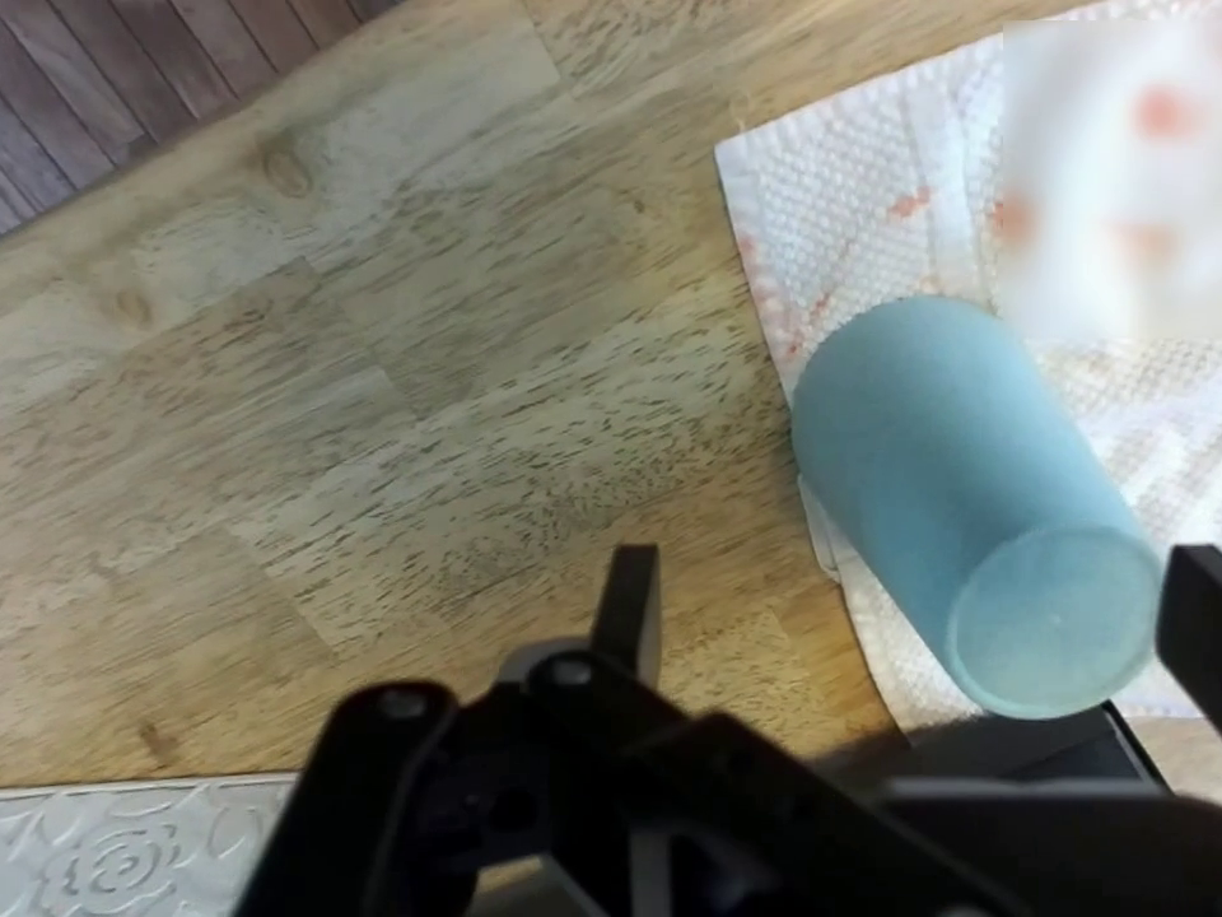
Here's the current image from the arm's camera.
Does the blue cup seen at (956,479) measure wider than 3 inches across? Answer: no
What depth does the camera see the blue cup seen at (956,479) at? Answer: 0.225 meters
